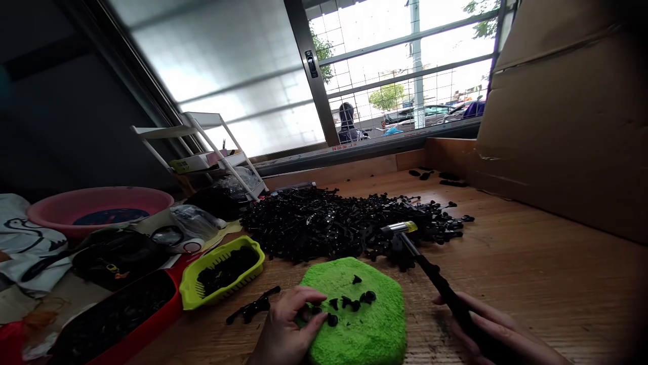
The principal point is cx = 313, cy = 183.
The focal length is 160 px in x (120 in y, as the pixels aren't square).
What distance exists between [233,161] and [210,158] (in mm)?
105

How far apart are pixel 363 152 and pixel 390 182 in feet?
0.827

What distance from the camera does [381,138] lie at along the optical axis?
81.0 cm

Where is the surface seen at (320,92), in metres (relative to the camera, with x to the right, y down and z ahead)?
(0.030, -0.533, 0.700)

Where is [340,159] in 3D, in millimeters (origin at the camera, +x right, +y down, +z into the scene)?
(145, -175, 872)

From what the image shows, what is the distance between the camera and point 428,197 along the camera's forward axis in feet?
1.809

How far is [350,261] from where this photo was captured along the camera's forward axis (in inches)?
13.50

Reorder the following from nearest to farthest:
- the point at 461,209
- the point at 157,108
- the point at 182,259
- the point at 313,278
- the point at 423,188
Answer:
the point at 313,278, the point at 461,209, the point at 182,259, the point at 423,188, the point at 157,108

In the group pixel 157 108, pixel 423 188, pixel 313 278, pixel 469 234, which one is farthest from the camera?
pixel 157 108

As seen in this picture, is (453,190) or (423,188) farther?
(423,188)

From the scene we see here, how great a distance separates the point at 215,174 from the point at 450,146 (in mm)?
1258

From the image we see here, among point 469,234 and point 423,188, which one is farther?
point 423,188

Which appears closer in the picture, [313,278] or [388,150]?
[313,278]

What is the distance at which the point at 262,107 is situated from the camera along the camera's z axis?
81.6cm

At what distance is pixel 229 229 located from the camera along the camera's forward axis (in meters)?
0.663

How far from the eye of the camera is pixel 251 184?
80.5 centimetres

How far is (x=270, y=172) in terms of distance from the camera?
0.918m

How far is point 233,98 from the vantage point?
2.676ft

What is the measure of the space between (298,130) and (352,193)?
1.705 feet

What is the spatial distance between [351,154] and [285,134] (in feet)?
1.273

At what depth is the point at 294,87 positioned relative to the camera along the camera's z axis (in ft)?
2.458

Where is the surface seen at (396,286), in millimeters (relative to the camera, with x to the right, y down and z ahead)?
(141, 233, 272)

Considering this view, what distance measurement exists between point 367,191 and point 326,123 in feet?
1.574
